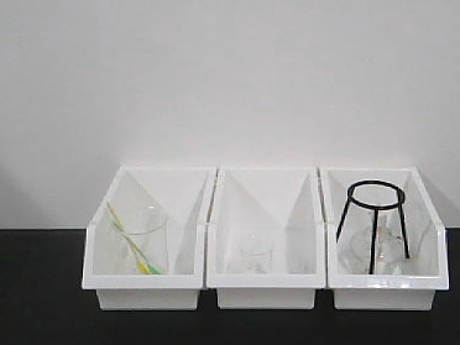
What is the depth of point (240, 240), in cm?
97.6
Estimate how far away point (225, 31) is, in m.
0.878
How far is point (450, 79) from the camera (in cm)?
91.0
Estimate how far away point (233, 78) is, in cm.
91.0
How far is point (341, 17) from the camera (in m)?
0.874
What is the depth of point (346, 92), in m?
0.915
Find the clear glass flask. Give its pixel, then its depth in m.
(388, 238), 0.881 m
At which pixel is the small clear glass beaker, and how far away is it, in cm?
(257, 250), 93.3 cm
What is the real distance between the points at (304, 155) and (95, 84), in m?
0.336
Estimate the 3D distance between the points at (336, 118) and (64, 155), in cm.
43.2
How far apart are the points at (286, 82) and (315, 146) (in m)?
0.114
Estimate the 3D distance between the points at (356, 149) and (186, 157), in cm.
26.9
